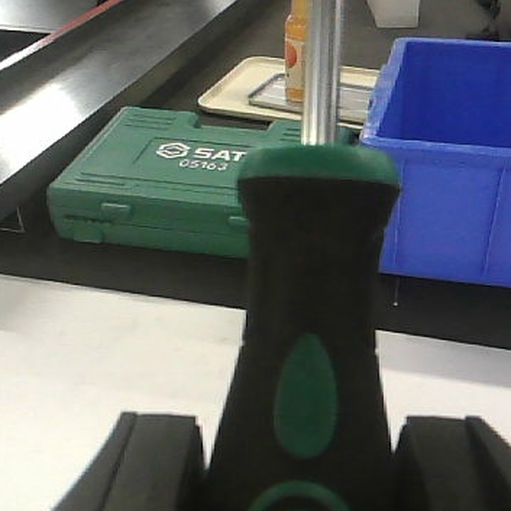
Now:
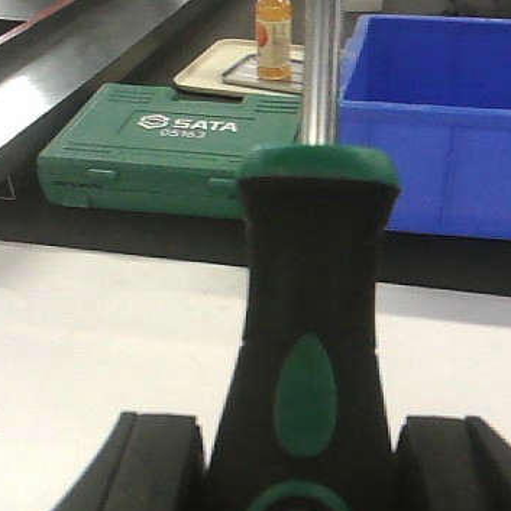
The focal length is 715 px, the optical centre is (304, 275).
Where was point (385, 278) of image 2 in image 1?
[424, 331]
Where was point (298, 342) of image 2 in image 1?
moved
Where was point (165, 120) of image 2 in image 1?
[185, 149]
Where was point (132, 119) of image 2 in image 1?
[150, 147]
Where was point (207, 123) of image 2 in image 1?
[230, 153]
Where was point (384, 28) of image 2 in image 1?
[421, 53]
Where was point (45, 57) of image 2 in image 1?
[67, 73]
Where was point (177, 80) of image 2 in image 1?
[201, 101]
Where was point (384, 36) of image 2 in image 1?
[421, 63]
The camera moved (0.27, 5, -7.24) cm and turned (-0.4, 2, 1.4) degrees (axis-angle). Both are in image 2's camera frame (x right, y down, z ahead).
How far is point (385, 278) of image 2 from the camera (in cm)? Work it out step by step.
Same point in image 1: (424, 331)
Lens distortion: small
Corrected for the turn = (424, 331) rotated by (0.4, -2, -1.4) degrees = (400, 323)
Disparity in y = 323 - 278 = 45 px
Pixels from centre = 323 - 275 = 48 px
Depth = (focal length * move down - pixels from centre * move ahead) / disparity = (715 * 5 - 48 * (-7.24)) / 45 = (3575 - (-347.52)) / 45 = 3922.52 / 45 = 87.2 cm
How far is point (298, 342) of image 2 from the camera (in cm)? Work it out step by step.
Same point in image 1: it moved, so can't triangulate
Depth ~ 9.8 cm
